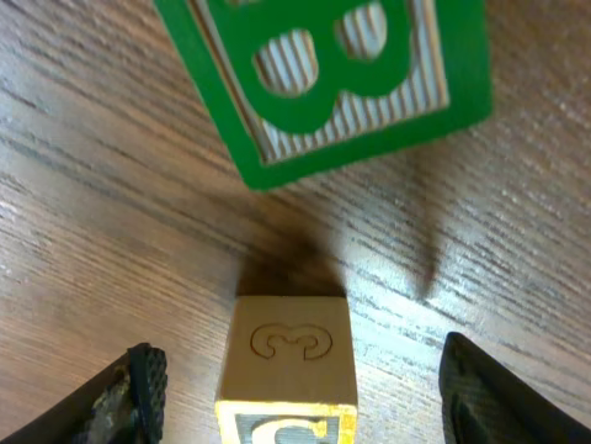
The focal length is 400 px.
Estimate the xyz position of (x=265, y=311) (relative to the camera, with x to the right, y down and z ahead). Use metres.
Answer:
(-0.007, 0.022, 0.098)

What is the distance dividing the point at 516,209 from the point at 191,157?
2.73 inches

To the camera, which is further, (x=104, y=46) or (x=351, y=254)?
(x=351, y=254)

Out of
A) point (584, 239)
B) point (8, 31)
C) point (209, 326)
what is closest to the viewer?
point (8, 31)

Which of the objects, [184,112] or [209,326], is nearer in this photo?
[184,112]

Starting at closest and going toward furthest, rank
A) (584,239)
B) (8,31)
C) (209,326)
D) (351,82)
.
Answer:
(351,82) < (8,31) < (584,239) < (209,326)

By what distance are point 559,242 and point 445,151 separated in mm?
37

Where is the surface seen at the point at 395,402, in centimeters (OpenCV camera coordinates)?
(3.3, 5.9, 13.0)

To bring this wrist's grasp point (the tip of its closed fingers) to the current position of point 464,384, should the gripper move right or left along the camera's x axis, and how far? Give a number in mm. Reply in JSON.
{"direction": "right", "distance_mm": 40}

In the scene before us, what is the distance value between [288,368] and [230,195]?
3.9cm

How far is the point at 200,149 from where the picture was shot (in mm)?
81

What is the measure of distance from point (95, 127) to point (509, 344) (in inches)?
4.60

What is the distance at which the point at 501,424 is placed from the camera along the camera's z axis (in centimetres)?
7.3

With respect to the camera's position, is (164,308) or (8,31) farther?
(164,308)

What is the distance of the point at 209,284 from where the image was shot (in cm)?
10.2

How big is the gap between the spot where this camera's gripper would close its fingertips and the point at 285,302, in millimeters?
15

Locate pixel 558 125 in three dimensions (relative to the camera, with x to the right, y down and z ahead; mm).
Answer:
(49, -18, 75)

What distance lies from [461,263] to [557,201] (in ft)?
0.08

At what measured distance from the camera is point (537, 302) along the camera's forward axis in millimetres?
101

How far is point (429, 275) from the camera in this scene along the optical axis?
98 millimetres

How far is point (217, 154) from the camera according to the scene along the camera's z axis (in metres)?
0.08

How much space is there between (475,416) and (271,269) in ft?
0.18

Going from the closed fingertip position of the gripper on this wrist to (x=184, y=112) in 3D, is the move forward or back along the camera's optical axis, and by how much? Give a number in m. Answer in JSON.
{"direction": "back", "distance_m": 0.019}

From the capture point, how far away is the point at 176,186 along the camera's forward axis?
0.282 ft

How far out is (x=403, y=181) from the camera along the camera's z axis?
0.08 m

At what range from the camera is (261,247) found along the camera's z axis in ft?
0.31

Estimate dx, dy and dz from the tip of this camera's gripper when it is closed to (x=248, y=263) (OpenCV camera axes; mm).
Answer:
(-9, -24, 2)
